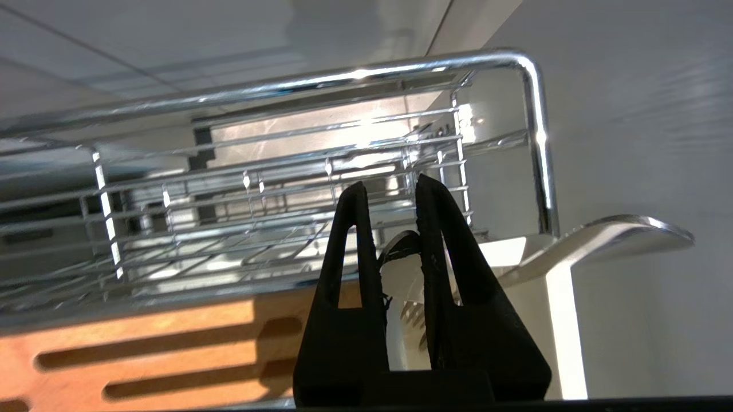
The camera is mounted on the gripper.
For this image, determine the depth of the slotted wooden strip located at 149,349. In inches, please. A rough figure will do. Answer in a sentence.
The camera is 6 inches from the slotted wooden strip located at 149,349.
What's the spatial distance between pixel 40,376 and the slotted wooden strip located at 149,349? In inches, please. A rough figure will do. Tell me briefly.
approx 2 inches
How far does the camera sit from pixel 244,332? In inches, please. A rough figure will do. Tell me briefly.
Somewhere near 6 inches.
Please estimate how far pixel 137,343 lies from pixel 200,343. In inches, please. A rough figure will do. Answer in a sentence.
I'd say 1 inch.
What's the distance to pixel 40,376 from the camera position? In inches, please. A rough figure will do. Tell me briefly.
Around 6 inches.
pixel 204,316 further than 2.6 inches from cam
(Y/N)
Y
Estimate the distance between the camera and pixel 284,353. In inches, please. A rough figure will do. Tell me briefly.
Looks like 6 inches.
